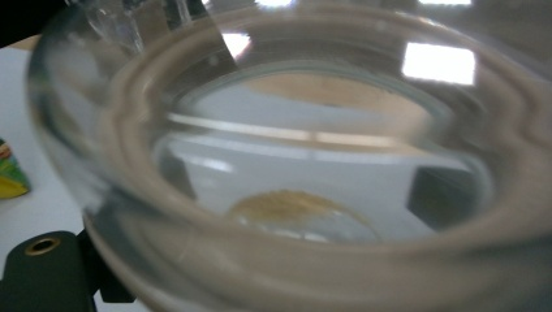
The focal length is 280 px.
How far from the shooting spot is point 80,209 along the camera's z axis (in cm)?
19.8

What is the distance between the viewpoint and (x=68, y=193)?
21.0 cm

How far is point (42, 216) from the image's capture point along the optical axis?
19.6 centimetres

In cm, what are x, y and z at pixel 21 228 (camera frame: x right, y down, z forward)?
(-17.2, 4.9, 19.1)

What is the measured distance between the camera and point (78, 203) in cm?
20.3

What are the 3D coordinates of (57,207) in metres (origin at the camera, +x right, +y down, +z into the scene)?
(-0.156, 0.037, 0.202)

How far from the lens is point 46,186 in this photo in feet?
0.71

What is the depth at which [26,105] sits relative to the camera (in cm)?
29.8

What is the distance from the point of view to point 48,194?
21.1cm

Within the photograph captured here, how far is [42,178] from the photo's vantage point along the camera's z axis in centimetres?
22.2

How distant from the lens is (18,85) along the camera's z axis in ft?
1.08
